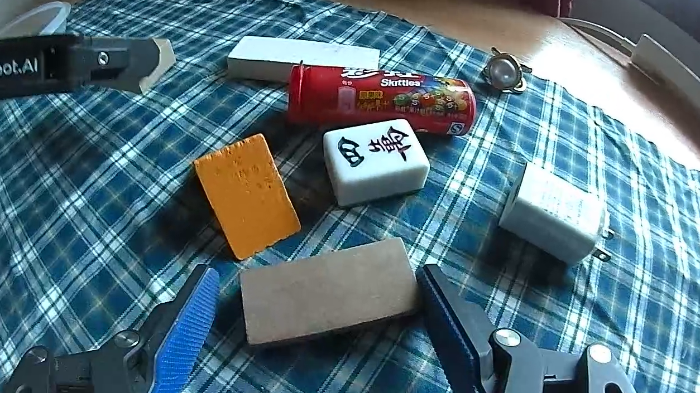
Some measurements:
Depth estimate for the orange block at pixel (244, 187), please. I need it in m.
About 0.130 m
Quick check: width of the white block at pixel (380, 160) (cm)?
About 4.1 cm
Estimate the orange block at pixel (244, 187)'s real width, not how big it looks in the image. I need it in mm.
About 29 mm
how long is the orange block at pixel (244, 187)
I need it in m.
About 0.042 m
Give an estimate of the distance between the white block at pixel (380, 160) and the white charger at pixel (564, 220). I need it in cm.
About 8.2 cm
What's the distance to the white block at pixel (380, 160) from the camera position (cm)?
About 13.6 cm
